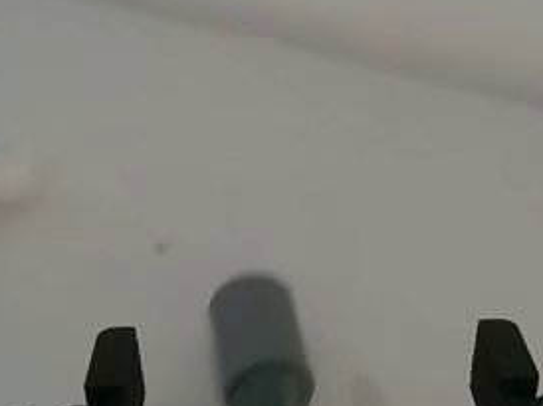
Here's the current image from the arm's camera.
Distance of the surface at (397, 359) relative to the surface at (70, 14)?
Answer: Best guess: 27.5cm.
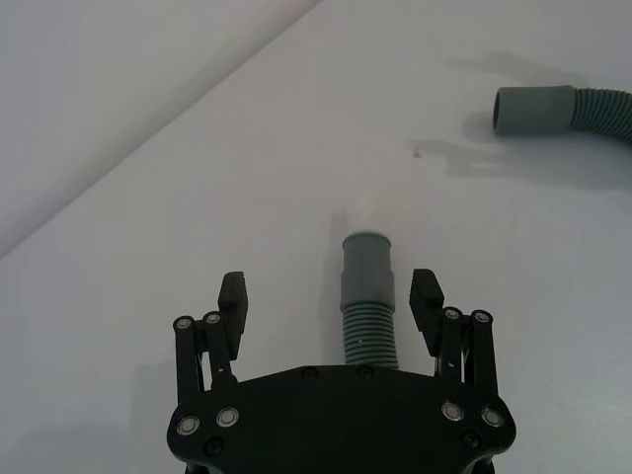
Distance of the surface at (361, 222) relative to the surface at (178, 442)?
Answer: Best guess: 16.3cm.
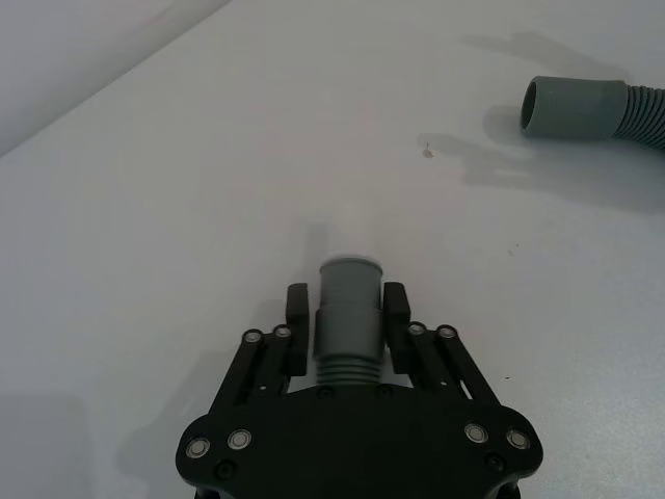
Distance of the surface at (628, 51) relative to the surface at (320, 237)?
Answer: Best guess: 23.1cm.
